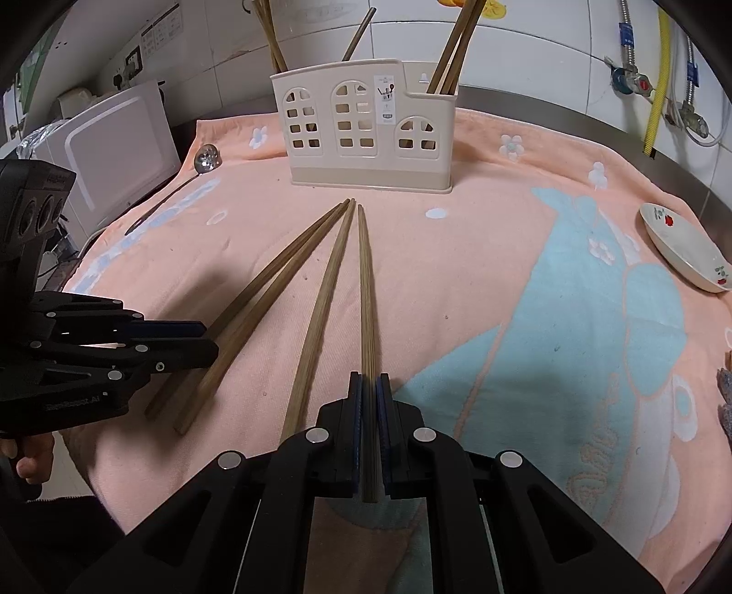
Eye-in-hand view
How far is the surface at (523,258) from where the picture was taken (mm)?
193 millimetres
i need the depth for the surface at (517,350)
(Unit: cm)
14.0 centimetres
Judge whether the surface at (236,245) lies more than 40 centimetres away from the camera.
no
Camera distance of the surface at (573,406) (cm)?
11.2 centimetres
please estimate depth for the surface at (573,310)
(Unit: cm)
15.5 centimetres
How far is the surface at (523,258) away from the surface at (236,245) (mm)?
243 millimetres
